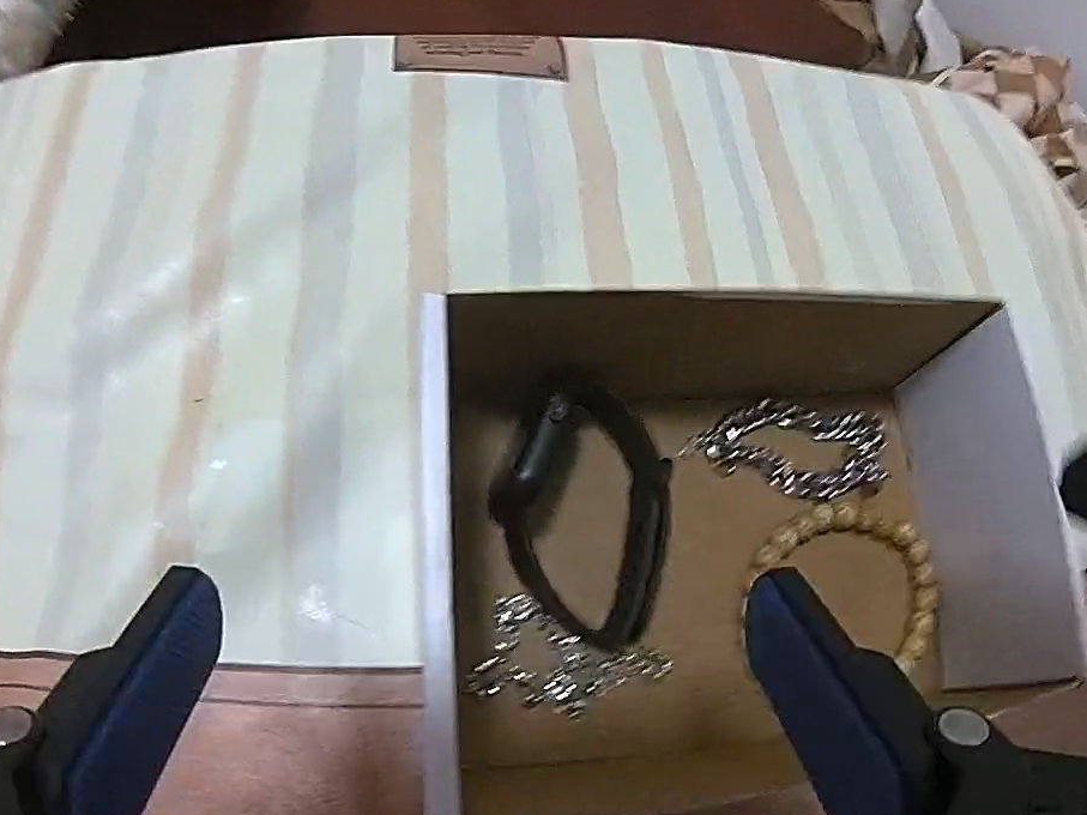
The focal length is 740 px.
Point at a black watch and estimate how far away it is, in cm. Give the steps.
Position in the image: (548, 434)
Opposite edges: (544, 609), (636, 415)
Size in pixels = sqrt((636 - 544)^2 + (609 - 415)^2) = 215 px
Physical size ≈ 6.2 cm
Depth = focal length * physical size / size in pixels = 740 * 6.2 / 215 = 21.3 cm
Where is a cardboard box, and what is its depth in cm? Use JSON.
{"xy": [695, 737], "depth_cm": 19.3}
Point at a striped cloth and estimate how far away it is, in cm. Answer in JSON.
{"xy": [143, 337], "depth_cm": 23.1}
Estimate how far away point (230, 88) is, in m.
0.278
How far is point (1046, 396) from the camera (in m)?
0.245
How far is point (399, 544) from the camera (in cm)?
21.1
